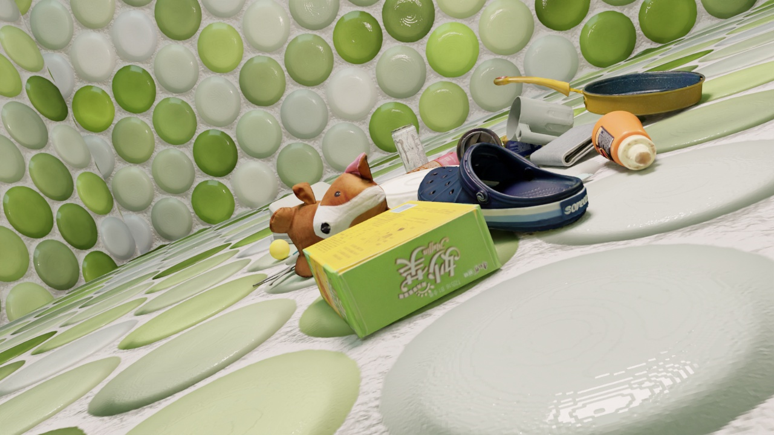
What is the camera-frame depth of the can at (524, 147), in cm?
115.4
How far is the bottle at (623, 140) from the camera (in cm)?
71.3
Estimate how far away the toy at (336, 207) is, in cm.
81.0
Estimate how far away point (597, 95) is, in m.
0.976
